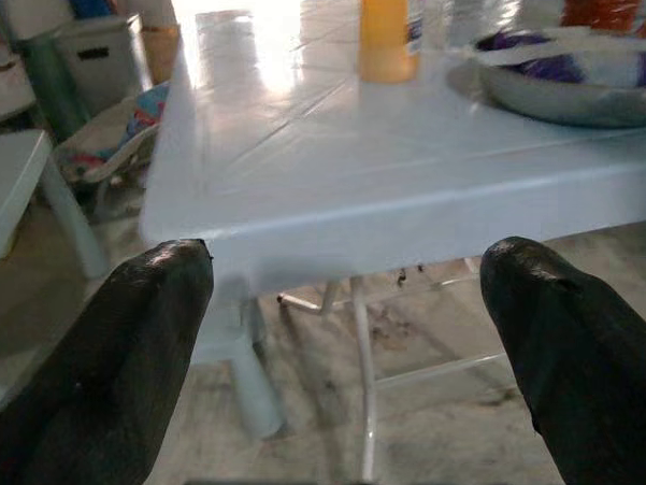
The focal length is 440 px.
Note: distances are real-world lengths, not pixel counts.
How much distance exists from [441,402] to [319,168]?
2.701 ft

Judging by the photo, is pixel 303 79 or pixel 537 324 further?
pixel 303 79

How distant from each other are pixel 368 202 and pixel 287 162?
6.7 cm

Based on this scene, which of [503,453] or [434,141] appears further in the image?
[503,453]

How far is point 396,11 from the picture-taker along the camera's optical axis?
12.74 inches

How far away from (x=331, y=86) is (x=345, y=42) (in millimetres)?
166

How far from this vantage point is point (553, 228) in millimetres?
231

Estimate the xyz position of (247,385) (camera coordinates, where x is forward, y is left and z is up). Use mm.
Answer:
(818, 142, -269)

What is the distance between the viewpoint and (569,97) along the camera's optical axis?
10.45 inches

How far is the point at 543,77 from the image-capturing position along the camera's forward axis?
0.942 feet

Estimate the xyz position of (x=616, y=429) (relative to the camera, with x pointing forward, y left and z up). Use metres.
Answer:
(0.062, -0.042, -0.027)

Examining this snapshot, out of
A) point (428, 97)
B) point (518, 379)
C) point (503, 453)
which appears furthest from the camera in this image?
point (503, 453)

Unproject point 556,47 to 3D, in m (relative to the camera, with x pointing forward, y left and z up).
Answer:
(0.307, -0.166, 0.139)

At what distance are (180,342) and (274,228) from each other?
12.1 cm

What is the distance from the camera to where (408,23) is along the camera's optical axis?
1.078 feet

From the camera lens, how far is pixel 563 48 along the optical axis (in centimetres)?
30.4

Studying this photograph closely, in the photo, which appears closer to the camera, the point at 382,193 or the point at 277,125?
the point at 382,193

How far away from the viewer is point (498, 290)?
0.09 m

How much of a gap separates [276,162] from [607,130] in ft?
0.67

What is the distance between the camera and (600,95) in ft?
0.84

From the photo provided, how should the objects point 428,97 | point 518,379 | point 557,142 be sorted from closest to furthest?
point 518,379, point 557,142, point 428,97

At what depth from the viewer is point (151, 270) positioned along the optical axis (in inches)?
3.05

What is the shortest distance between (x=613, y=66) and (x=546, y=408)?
0.29 m
